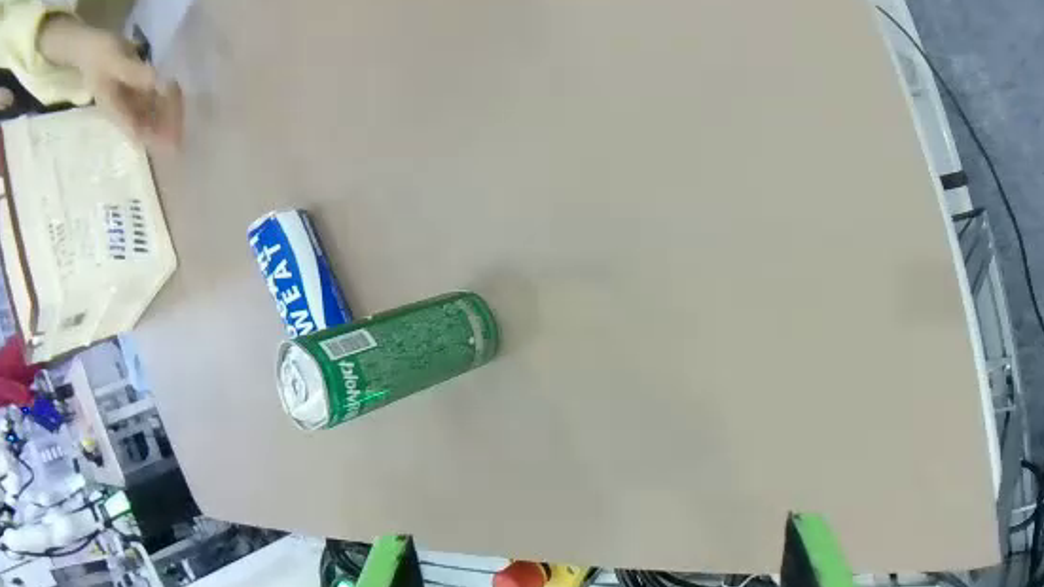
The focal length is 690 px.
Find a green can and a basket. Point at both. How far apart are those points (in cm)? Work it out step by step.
Green can: pixel (342, 373), depth ≈ 32.9 cm
Basket: pixel (84, 241), depth ≈ 65.7 cm
Gap across the image ≈ 45.6 cm
Depth gap = 65.7 − 32.9 = 32.8 cm
Straight-line distance = √(gap across the image² + depth gap²) = √(45.6² + 32.8²) = 56.2 cm
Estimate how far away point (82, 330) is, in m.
0.785
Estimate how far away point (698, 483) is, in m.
0.351
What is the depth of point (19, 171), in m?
0.598
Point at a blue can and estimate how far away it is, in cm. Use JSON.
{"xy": [290, 256], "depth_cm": 48.4}
